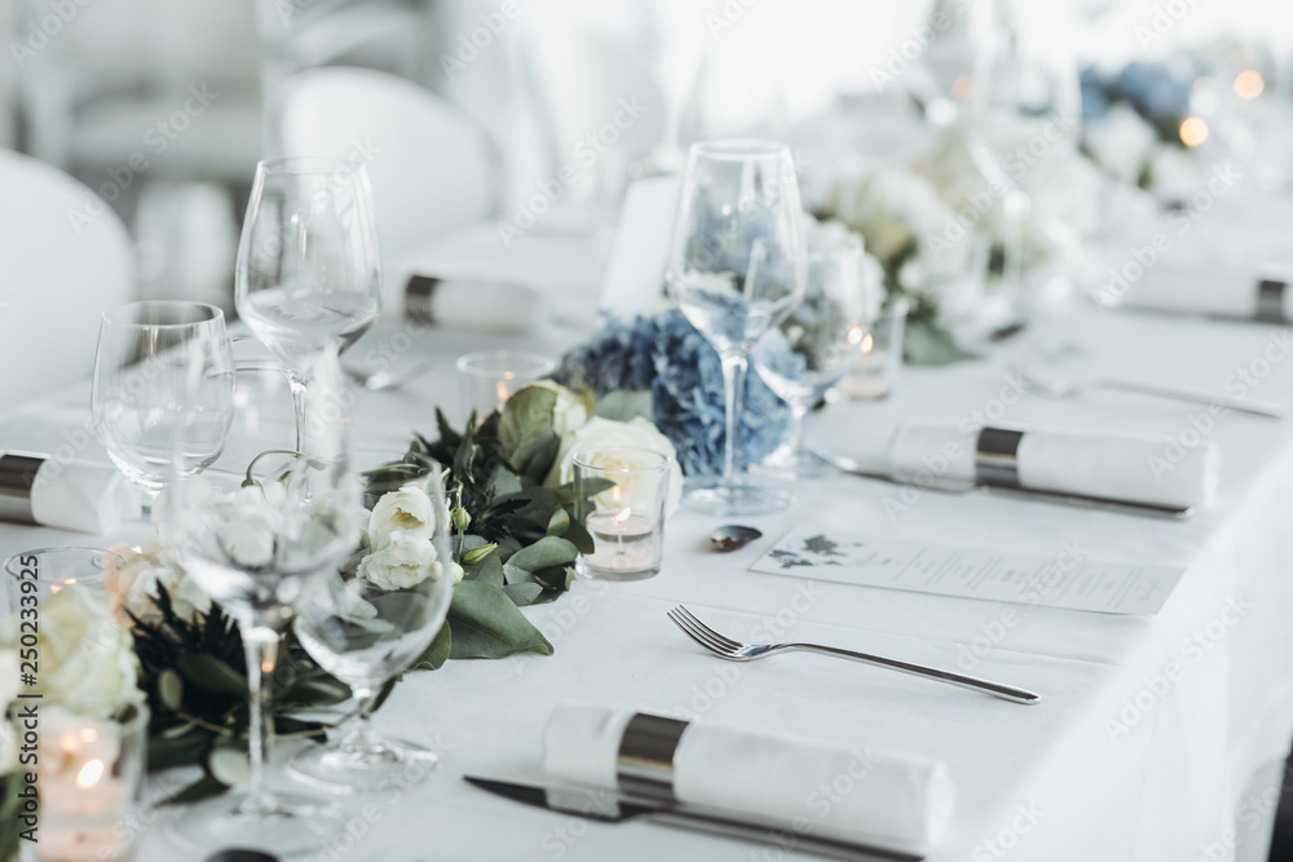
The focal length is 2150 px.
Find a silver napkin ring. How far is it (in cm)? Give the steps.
Pixel: (649, 756)
Edge pixels: (643, 798), (654, 716)
Span in pixels = sqrt((654 - 643)^2 + (798 - 716)^2) = 83 px
Actual span: about 3.6 cm
Depth = focal length * actual span / span in pixels = 2150 * 3.6 / 83 = 93.3 cm
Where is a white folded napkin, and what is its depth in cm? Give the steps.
Pixel: (772, 777)
Edge pixels: (547, 738), (951, 812)
Span in pixels = sqrt((951 - 547)^2 + (812 - 738)^2) = 411 px
Actual span: about 17.6 cm
Depth = focal length * actual span / span in pixels = 2150 * 17.6 / 411 = 92.1 cm
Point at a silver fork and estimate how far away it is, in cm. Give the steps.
Pixel: (894, 664)
Edge pixels: (674, 623), (1038, 695)
Span in pixels = sqrt((1038 - 674)^2 + (695 - 623)^2) = 371 px
Actual span: about 18.5 cm
Depth = focal length * actual span / span in pixels = 2150 * 18.5 / 371 = 107.2 cm
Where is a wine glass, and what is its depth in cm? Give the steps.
Pixel: (736, 282)
Edge pixels: (733, 512), (738, 140)
Span in pixels = sqrt((738 - 733)^2 + (512 - 140)^2) = 372 px
Actual span: about 21.6 cm
Depth = focal length * actual span / span in pixels = 2150 * 21.6 / 372 = 124.8 cm
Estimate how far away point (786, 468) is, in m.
1.374
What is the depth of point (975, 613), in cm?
113.8
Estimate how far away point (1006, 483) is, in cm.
132.5
